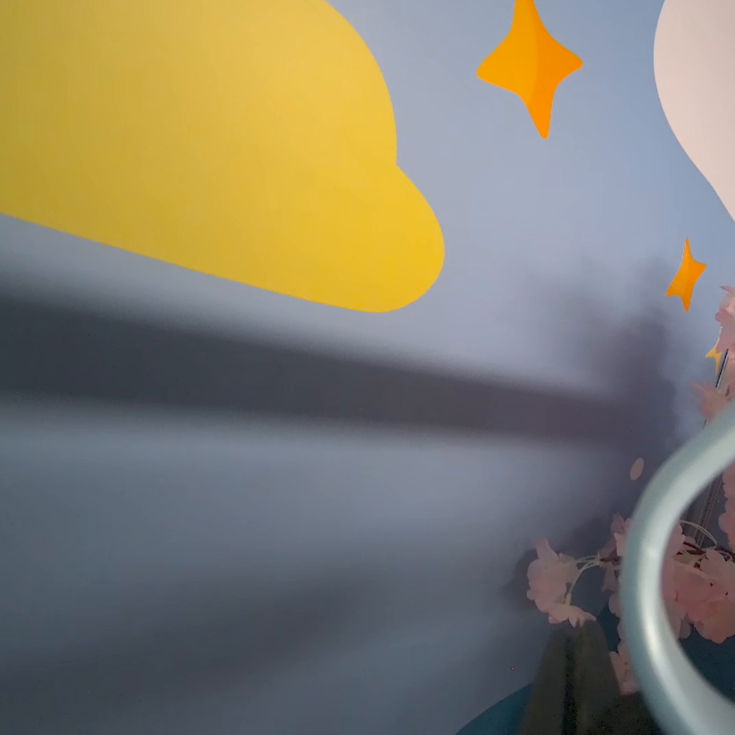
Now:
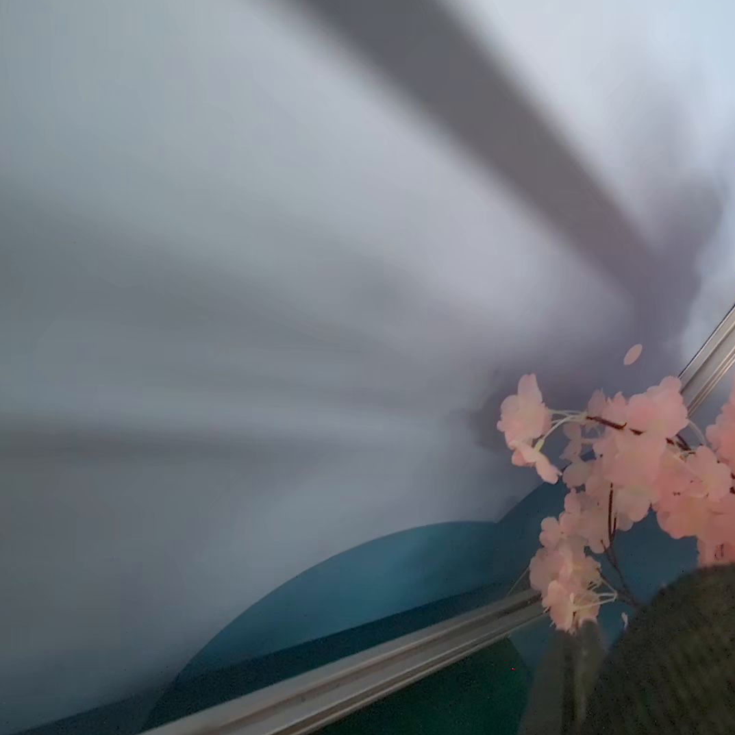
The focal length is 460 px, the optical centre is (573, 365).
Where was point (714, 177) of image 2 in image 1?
[644, 311]
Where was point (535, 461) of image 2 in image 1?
[568, 616]
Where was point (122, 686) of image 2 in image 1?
out of view
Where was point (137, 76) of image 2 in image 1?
[207, 493]
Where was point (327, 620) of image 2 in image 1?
out of view
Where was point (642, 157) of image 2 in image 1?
[573, 336]
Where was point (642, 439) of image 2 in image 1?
hidden
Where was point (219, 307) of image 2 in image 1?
[283, 605]
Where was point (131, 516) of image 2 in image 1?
out of view
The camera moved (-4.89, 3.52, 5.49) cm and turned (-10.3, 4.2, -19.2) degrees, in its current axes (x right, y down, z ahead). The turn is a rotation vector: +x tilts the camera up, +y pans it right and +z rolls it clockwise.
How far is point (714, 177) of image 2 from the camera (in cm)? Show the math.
Same point in image 1: (644, 311)
Lens distortion: small, but non-square pixels can throw off triangulation
Estimated depth: about 34.5 cm
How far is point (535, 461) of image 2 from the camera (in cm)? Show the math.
Same point in image 1: (568, 616)
Lens distortion: small, but non-square pixels can throw off triangulation
Estimated depth: about 30.0 cm
